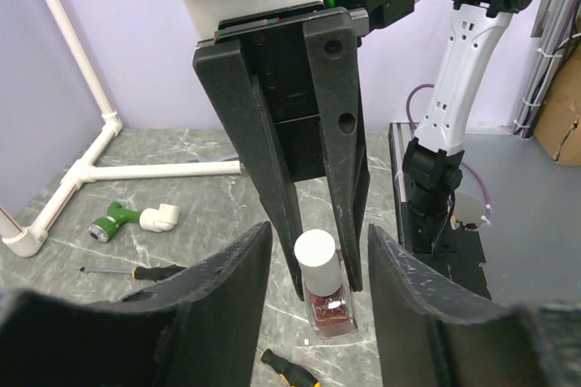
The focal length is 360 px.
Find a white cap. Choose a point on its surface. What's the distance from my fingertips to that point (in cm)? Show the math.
Where the fingertips would meet: pixel (319, 232), depth ≈ 14.9 cm
White cap: pixel (313, 249), depth ≈ 13.4 cm
Forward = object depth − fingertip depth = 13.4 − 14.9 = -1.5 cm
Right of the fingertips ≈ -0.1 cm
Down from the fingertips ≈ 0.5 cm
Distance = √(forward² + right² + down²) = √((-1.5)² + (-0.1)² + 0.5²) = 1.6 cm
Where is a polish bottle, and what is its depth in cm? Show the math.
Position in the image: (328, 300)
Opposite edges: (302, 288), (346, 279)
Apparent size = √((346 − 302)² + (288 − 279)²) = 45 px
Real size ≈ 1.9 cm
Distance = focal length × real size / apparent size = 360 × 1.9 / 45 = 15.2 cm
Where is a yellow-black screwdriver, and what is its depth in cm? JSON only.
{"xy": [277, 362], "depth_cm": 43.9}
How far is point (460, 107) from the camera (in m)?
0.487
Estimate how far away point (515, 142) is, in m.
0.796
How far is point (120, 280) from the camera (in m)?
0.553
